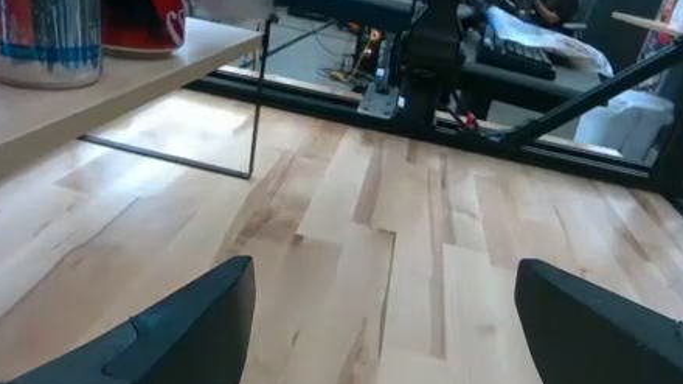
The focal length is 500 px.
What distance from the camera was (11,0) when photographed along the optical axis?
217mm

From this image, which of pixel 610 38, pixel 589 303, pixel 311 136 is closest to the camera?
pixel 589 303

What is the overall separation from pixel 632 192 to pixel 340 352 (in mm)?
558

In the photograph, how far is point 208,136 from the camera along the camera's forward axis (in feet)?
2.001

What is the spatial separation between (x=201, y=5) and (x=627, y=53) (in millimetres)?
3877

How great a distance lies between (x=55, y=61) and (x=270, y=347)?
20.2cm

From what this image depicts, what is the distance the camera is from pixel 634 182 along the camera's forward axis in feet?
2.344

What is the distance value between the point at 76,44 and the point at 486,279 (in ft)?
1.149

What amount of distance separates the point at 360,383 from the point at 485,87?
81.9 centimetres

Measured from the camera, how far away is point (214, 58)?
365mm

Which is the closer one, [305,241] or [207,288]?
[207,288]

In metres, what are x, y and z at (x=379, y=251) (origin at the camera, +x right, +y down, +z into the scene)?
(0.034, 0.052, 0.446)

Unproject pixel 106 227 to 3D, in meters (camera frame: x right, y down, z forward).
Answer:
(-0.189, 0.029, 0.402)

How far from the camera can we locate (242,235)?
16.86 inches

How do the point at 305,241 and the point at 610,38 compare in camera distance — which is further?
the point at 610,38

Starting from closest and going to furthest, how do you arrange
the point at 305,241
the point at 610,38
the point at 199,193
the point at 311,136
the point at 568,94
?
the point at 305,241
the point at 199,193
the point at 311,136
the point at 568,94
the point at 610,38

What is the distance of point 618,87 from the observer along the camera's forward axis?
2.186 ft

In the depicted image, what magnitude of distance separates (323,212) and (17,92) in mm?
301

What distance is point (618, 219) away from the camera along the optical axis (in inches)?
23.67

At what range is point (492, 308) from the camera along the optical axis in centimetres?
39.8

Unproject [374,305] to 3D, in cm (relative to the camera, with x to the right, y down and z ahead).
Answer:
(2.5, 8.4, 37.4)

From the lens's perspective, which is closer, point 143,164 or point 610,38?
point 143,164

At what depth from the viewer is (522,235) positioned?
0.519 metres
